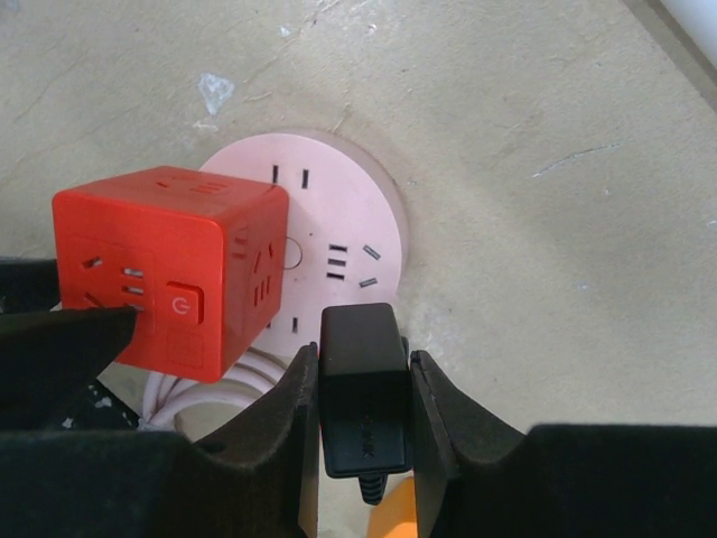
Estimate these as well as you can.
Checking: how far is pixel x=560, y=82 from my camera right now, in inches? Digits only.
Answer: 7.6
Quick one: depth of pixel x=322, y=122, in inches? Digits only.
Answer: 8.6
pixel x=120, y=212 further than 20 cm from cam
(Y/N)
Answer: N
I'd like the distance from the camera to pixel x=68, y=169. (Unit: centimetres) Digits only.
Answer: 25.0
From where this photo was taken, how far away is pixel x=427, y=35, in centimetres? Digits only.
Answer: 19.8
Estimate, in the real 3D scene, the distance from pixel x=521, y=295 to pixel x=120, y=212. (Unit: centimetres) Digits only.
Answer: 16.9
